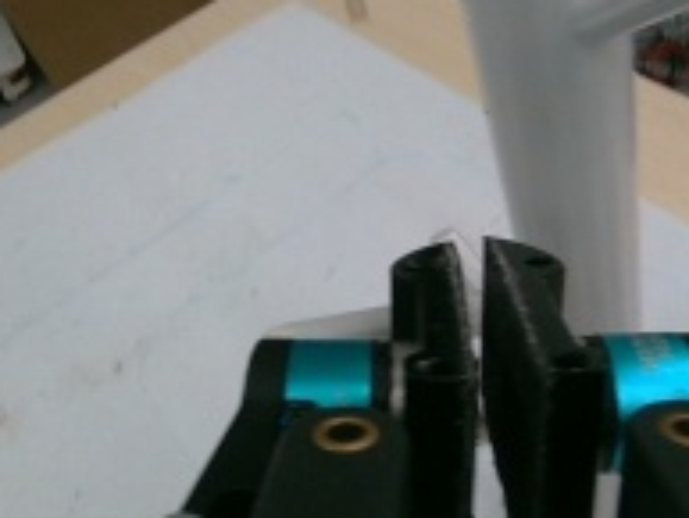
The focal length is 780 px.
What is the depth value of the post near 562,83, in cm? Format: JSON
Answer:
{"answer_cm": 8.7}
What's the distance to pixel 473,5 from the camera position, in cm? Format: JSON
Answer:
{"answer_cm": 8.6}
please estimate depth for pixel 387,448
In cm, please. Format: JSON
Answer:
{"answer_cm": 6.8}
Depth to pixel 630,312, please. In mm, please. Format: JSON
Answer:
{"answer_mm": 98}
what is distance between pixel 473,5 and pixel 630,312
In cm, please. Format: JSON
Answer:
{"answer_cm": 4.4}
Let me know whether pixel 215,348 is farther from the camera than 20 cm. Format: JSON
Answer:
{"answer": true}
